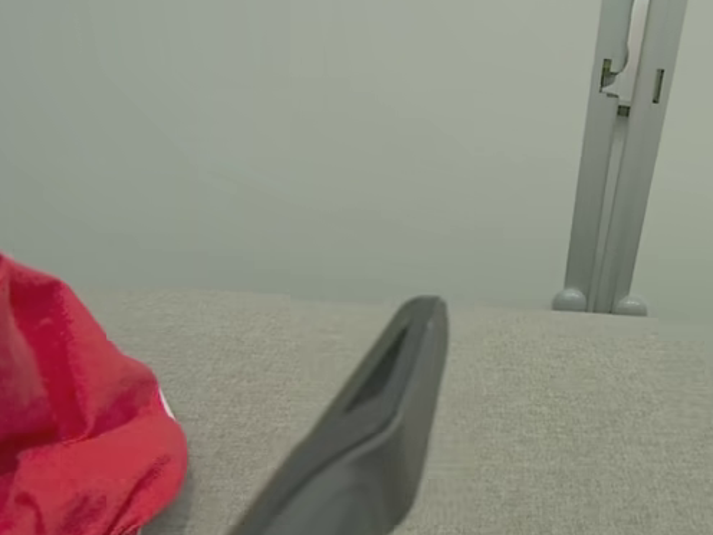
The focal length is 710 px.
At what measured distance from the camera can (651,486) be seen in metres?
0.301

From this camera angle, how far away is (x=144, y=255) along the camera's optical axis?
33.89 inches

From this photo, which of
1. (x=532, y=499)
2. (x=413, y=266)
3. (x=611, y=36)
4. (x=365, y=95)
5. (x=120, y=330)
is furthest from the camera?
(x=413, y=266)

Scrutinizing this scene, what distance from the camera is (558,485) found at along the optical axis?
0.307 metres

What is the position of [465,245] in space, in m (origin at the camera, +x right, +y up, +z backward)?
(0.121, 0.026, -0.802)

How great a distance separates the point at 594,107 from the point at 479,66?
12.7 cm

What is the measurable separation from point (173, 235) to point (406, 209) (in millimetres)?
251

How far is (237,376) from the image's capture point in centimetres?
40.5

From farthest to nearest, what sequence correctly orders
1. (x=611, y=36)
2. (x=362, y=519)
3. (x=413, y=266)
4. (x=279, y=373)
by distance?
(x=413, y=266), (x=611, y=36), (x=279, y=373), (x=362, y=519)

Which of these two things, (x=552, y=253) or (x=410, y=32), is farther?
(x=552, y=253)

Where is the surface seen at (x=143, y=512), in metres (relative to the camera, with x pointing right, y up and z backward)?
(-0.074, -0.088, -0.280)

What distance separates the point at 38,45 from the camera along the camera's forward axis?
0.779m

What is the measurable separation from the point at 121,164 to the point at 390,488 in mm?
783

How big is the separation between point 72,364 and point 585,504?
0.719 ft

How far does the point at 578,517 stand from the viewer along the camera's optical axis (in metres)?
0.289

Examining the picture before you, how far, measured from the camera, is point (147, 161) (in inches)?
32.01

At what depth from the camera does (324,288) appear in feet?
2.780

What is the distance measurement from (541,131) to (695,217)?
20.2 centimetres

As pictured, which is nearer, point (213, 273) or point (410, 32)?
point (410, 32)

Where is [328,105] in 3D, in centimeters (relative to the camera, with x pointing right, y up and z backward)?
(-2.5, 16.5, -76.0)

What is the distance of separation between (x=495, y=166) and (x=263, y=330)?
1.283 ft

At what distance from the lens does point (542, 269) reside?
800mm

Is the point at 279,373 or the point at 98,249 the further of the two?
the point at 98,249
